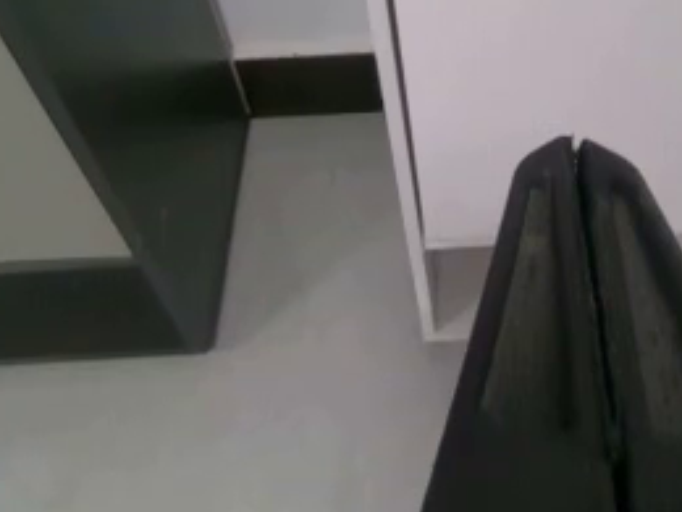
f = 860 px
[request] Which is closer to where the photo was taken from, the surface at (59, 90) or the surface at (271, 410)?
[reply] The surface at (59, 90).
[request] Give me the depth of the surface at (557, 64).
[reply] 17.1 inches.
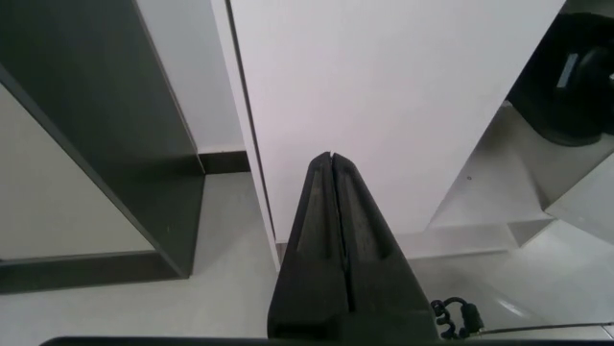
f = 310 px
[request] Which is closer to where the photo was taken from, the surface at (147, 42) or the surface at (216, 240)?
[reply] The surface at (147, 42).
[request] Give me the depth of the surface at (496, 56).
[reply] 10.3 inches.
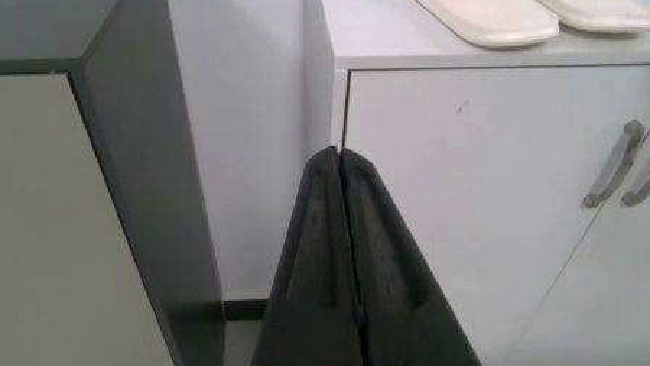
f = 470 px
[request] Which is closer to where the photo was taken from, the surface at (234, 172) or the surface at (561, 220)?
[reply] The surface at (561, 220).
[request] Give me the depth of the surface at (526, 250).
[reply] 17.5 inches.
